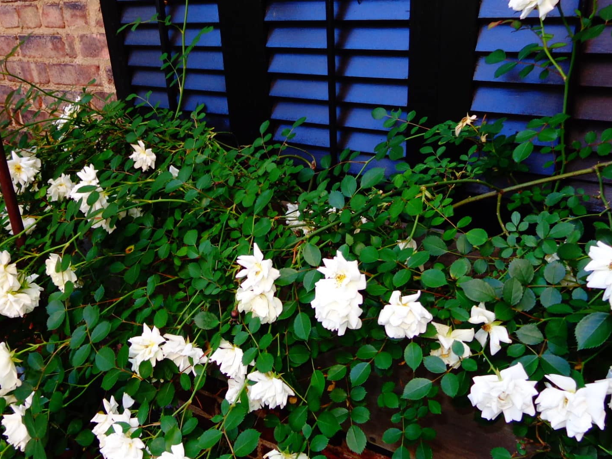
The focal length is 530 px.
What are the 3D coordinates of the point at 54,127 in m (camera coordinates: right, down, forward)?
(-0.76, -0.31, 1.58)

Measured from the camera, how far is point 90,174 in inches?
47.7

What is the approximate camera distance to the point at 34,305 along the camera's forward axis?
1.11 m

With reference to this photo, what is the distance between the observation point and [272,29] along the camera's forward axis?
4.67ft

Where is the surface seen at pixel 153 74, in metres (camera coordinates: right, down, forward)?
(-0.50, -0.51, 1.71)

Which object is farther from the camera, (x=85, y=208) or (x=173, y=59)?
(x=173, y=59)

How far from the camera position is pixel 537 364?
848 millimetres

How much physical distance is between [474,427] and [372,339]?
0.36 metres

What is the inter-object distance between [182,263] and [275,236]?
23 centimetres

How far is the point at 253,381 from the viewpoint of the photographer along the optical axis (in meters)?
0.97

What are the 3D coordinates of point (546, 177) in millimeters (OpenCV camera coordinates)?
(488, -106, 1124)

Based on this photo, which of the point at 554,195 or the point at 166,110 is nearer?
the point at 554,195

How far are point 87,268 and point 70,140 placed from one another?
483 millimetres

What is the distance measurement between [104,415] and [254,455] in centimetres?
54

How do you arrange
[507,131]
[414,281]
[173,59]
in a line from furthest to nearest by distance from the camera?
[173,59] > [507,131] > [414,281]

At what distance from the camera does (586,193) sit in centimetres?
115

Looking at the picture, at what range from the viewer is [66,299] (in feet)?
3.56

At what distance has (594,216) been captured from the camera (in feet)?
3.77

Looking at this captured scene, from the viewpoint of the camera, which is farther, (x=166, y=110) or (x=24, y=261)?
(x=166, y=110)

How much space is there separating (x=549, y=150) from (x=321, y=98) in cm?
57

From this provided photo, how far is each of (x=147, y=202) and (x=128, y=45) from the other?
83 centimetres

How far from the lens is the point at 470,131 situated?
1.17 meters

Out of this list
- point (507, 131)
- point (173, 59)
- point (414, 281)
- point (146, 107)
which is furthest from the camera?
point (146, 107)
